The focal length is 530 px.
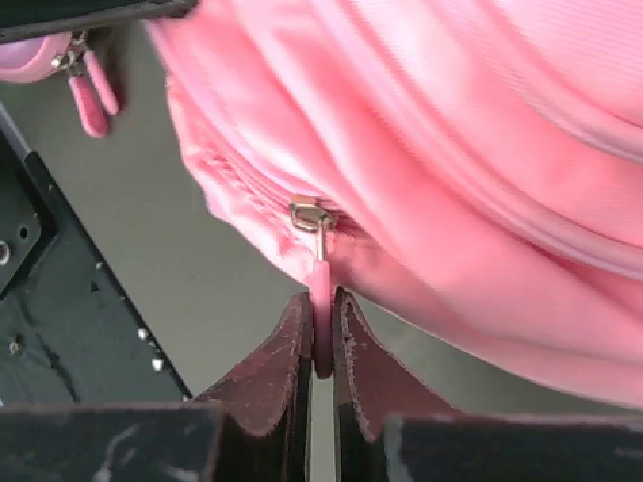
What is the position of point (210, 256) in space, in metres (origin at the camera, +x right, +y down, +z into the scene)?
(-0.051, 0.007, 0.245)

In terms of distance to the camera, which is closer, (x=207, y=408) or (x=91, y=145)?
(x=207, y=408)

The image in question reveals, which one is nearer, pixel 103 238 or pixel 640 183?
pixel 640 183

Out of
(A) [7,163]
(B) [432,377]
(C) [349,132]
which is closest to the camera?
(C) [349,132]

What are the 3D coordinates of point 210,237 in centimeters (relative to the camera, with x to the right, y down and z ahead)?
(-5.1, -0.2, 24.4)

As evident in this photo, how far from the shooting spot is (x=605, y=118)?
0.109 m

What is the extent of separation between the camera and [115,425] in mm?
35

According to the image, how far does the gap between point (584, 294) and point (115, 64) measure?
0.244 meters

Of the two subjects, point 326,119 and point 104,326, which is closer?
point 326,119

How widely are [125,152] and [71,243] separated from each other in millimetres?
61

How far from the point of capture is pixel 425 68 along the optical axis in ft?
0.408

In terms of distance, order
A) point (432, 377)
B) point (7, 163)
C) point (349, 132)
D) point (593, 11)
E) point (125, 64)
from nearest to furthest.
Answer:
point (593, 11)
point (349, 132)
point (432, 377)
point (125, 64)
point (7, 163)

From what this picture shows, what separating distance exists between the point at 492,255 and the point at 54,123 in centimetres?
26.0

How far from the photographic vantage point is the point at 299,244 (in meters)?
0.147

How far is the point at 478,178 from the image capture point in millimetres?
123

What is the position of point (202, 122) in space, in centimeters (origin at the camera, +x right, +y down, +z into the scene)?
(-3.5, -3.5, 15.8)

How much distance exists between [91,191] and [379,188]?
20.3 centimetres

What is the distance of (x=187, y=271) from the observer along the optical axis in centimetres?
25.2

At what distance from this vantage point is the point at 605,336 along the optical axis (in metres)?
0.124

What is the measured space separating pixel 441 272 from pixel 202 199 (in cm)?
14.6

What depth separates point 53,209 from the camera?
11.57 inches

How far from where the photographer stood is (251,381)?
0.087 m

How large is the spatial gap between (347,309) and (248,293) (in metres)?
0.115
